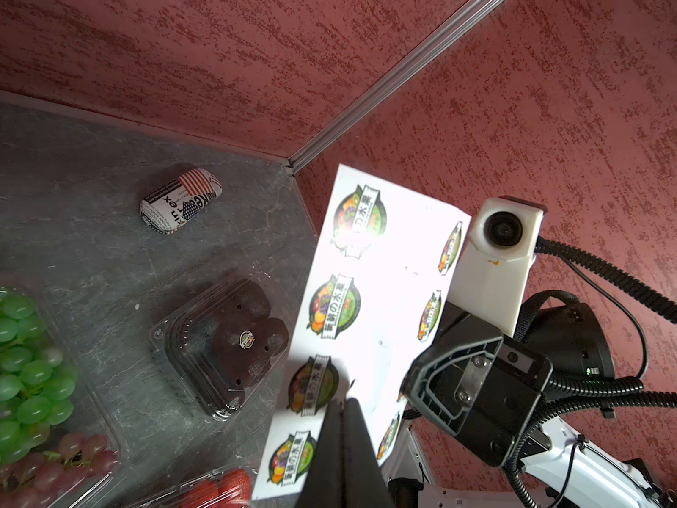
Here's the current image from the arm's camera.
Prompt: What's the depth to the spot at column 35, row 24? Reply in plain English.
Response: From where the picture was taken, the spot at column 35, row 24 is about 13.1 inches away.

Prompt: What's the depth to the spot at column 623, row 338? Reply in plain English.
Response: From where the picture was taken, the spot at column 623, row 338 is about 21.9 inches away.

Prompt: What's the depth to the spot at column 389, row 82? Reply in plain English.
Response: From where the picture was taken, the spot at column 389, row 82 is about 28.0 inches away.

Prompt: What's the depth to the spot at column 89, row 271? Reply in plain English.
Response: From where the picture was taken, the spot at column 89, row 271 is about 14.5 inches away.

